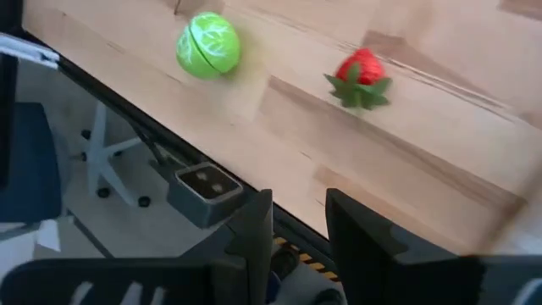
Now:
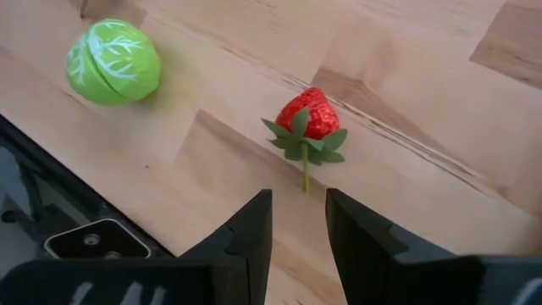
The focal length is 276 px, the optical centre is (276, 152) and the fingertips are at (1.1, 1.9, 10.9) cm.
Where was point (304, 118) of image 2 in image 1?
[356, 70]
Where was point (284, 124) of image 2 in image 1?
[340, 77]
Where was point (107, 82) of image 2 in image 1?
[207, 60]
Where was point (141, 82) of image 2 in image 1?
[228, 58]
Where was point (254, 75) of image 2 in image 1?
[313, 44]
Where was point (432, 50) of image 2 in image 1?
[464, 5]
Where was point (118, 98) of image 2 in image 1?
[213, 72]
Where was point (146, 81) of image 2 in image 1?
[232, 57]
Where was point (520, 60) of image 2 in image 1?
out of view
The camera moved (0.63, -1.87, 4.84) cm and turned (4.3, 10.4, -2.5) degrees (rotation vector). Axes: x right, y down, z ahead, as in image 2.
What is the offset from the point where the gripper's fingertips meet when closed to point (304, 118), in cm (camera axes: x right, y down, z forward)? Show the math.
In image 1: (356, 70)
Lens distortion: small
With the camera's turn undone = (356, 70) rotated by (-4.3, -10.4, 2.5) degrees = (306, 97)
Parallax in y = 97 - 118 = -21 px
Pixels from centre = 97 - 152 = -55 px
Depth = (focal length * move down - pixels from centre * move ahead) / parallax = (276 * (-1.87) - (-55) * 4.84) / (-21) = (-516.12 - (-266.2)) / (-21) = -249.92 / (-21) = 11.9 cm
Right of the camera = (x - centre x) * depth / focal length = (304 - 276) * 11.9 / 276 = 1.2 cm
Down from the camera = (y - centre y) * depth / focal length = (118 - 152) * 11.9 / 276 = -1.5 cm
Offset = (right, down, depth) - fingertips = (1.2, -1.5, 11.9) - (1.1, 1.9, 10.9) = (0.1, -3.4, 1.0) cm
If I closed now, would that point be between the fingertips? no
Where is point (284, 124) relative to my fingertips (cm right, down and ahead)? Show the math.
In image 1: (340, 77)
Lens distortion: small
With the camera's turn undone = (340, 77) rotated by (-4.3, -10.4, 2.5) degrees = (291, 102)
Parallax in y = 102 - 124 = -22 px
Pixels from centre = 102 - 152 = -50 px
Depth = (focal length * move down - pixels from centre * move ahead) / parallax = (276 * (-1.87) - (-50) * 4.84) / (-22) = (-516.12 - (-242)) / (-22) = -274.12 / (-22) = 12.5 cm
Right of the camera = (x - centre x) * depth / focal length = (284 - 276) * 12.5 / 276 = 0.4 cm
Down from the camera = (y - centre y) * depth / focal length = (124 - 152) * 12.5 / 276 = -1.3 cm
Offset = (right, down, depth) - fingertips = (0.4, -1.3, 12.5) - (1.1, 1.9, 10.9) = (-0.7, -3.2, 1.6) cm
If I closed now, would that point be between the fingertips? no
